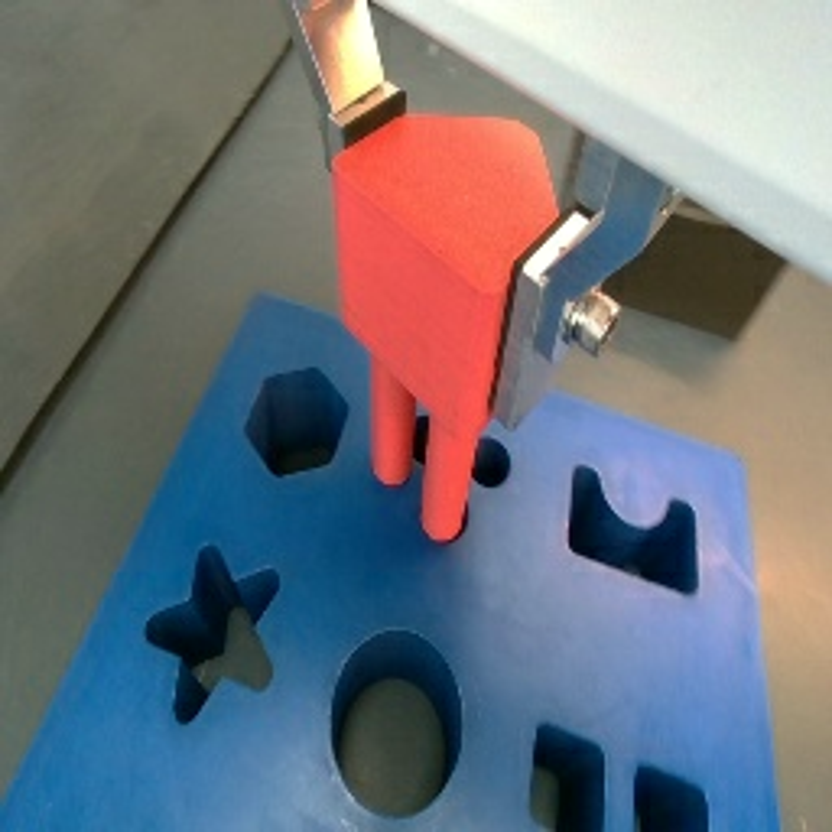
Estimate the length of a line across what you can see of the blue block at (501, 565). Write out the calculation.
True size ≈ 24.0 cm
Opposite edges: (121, 565), (752, 565)
Size in pixels = 752 − 121 = 631 px
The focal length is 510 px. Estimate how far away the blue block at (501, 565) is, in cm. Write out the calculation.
Depth = focal length × true size / size in pixels = 510 × 24.0 / 631 = 19.4 cm
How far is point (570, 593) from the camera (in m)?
0.189
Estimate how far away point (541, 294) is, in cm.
10.9
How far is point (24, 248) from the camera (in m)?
0.261
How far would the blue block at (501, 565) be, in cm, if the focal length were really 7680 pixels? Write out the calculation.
Depth = focal length × true size / size in pixels = 7680 × 24.0 / 631 = 292.1 cm
